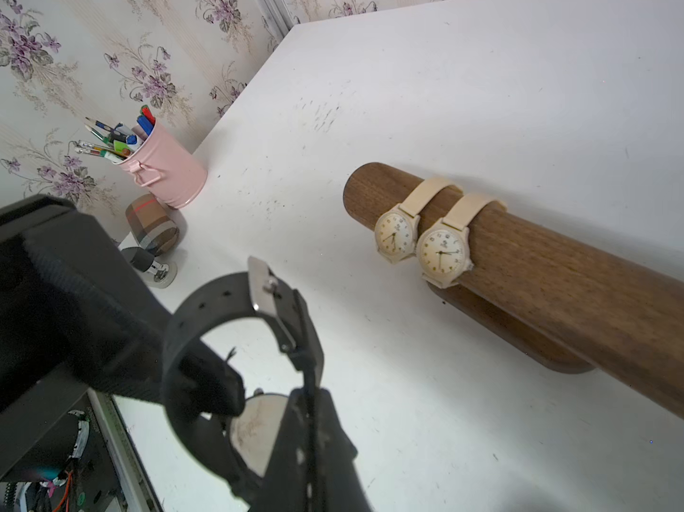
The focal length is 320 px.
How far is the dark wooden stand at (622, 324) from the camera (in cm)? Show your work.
Physical size ≈ 4.9 cm
Edges: (602, 369), (648, 269)
Size in pixels = √((648 − 602)² + (369 − 269)²) = 110 px
Depth = focal length × physical size ÷ size in pixels = 320 × 4.9 ÷ 110 = 14.3 cm
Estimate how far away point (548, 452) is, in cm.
19.7
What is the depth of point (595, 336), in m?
0.153
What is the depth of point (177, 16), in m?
0.625
